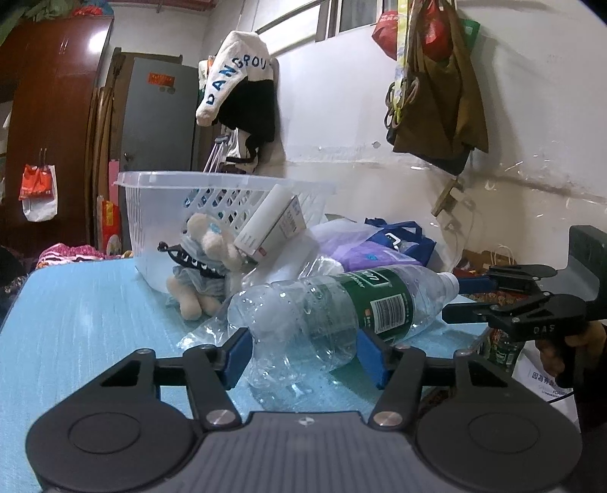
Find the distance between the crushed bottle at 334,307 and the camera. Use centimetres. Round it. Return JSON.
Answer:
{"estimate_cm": 15}
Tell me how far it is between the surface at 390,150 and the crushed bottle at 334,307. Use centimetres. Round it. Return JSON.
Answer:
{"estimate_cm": 99}
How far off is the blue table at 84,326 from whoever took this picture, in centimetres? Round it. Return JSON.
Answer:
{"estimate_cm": 19}
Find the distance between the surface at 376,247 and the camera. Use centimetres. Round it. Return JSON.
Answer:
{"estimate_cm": 29}
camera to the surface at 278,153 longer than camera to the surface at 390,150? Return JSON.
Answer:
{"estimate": true}
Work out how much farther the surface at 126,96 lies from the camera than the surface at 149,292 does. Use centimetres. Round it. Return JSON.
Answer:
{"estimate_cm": 153}
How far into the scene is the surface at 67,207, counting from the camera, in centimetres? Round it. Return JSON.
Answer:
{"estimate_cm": 160}
